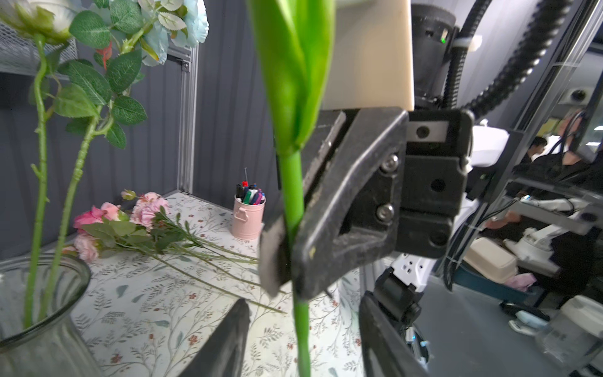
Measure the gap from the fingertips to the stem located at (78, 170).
27.4 cm.
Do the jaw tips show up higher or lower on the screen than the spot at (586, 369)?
Higher.
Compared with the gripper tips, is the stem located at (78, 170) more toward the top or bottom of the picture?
Top.
